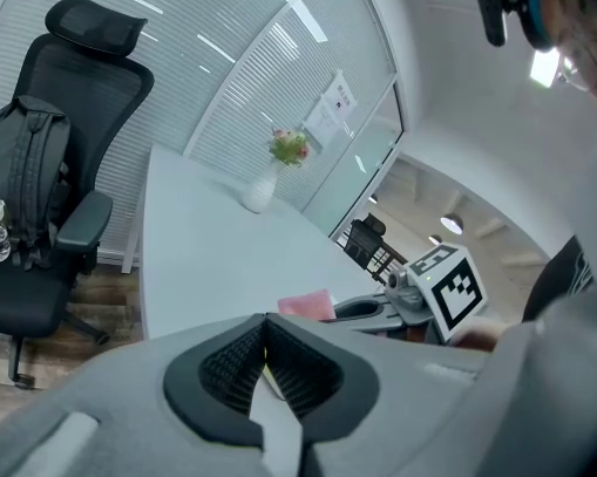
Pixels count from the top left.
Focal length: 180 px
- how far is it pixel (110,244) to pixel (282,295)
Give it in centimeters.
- approximately 105.3 cm
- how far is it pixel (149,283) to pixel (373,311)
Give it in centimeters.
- approximately 27.2 cm
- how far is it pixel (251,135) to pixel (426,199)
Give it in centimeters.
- approximately 494.0 cm
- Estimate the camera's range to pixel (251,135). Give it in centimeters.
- approximately 86.5 cm
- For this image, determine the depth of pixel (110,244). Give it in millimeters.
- approximately 652 mm
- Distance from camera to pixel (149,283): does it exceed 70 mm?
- yep
